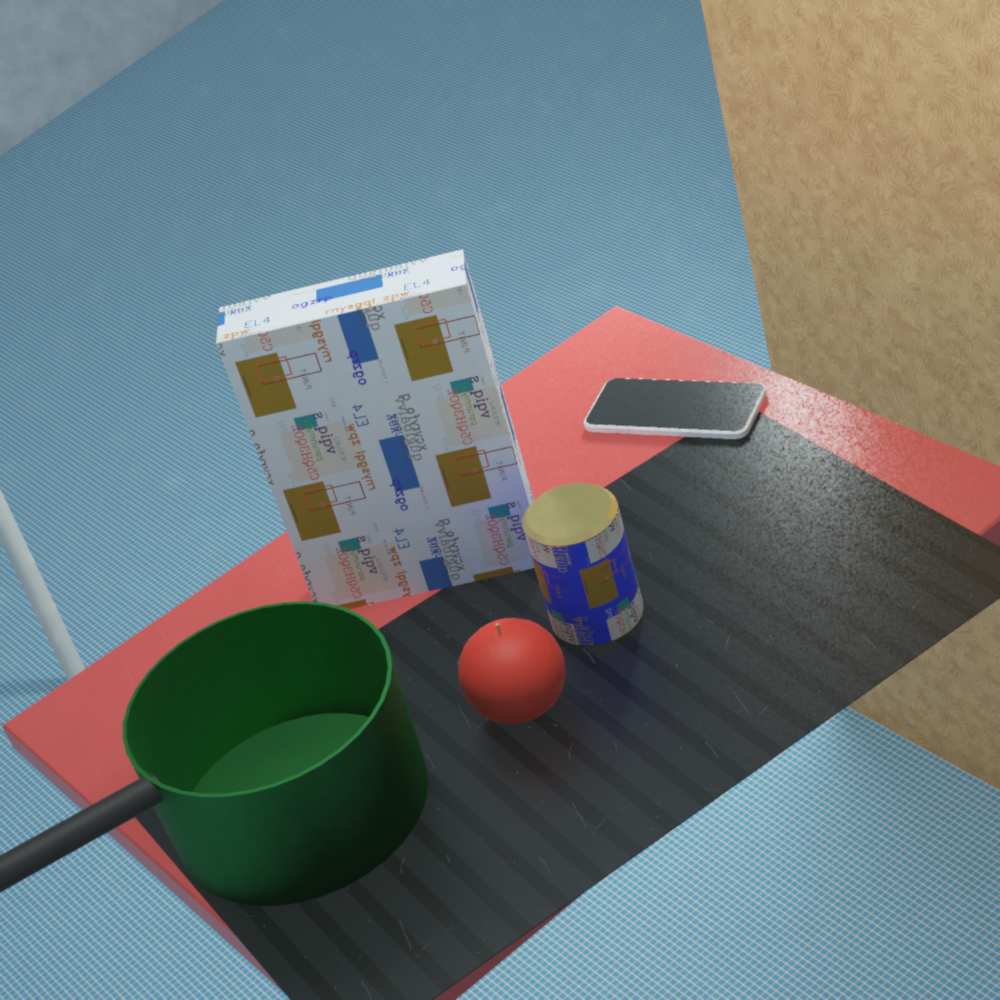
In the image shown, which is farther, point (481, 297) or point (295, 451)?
point (481, 297)

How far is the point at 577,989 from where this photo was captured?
2.252 metres

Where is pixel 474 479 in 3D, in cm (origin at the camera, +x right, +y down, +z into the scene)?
(-2.0, -1.6, 168.1)

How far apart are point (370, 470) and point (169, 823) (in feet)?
1.092

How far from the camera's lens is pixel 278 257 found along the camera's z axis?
3.679 metres

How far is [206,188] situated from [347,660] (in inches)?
98.10

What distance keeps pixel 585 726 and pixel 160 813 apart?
318 mm

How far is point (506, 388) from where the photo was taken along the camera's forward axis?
77.13 inches

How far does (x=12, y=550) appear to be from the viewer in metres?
2.711

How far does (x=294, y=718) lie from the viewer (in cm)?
165.3

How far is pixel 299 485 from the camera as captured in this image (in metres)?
1.674

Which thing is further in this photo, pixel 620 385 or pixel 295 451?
pixel 620 385

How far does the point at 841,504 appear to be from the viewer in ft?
5.611

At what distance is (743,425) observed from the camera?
181.2 cm

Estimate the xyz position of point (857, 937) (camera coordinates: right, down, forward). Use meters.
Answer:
(0.374, 0.458, 2.220)

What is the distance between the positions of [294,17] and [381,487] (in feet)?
9.875

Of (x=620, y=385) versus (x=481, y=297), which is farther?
(x=481, y=297)

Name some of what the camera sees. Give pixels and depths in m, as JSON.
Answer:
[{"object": "phone", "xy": [676, 408], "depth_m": 1.854}, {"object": "box", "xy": [382, 430], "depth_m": 1.648}]
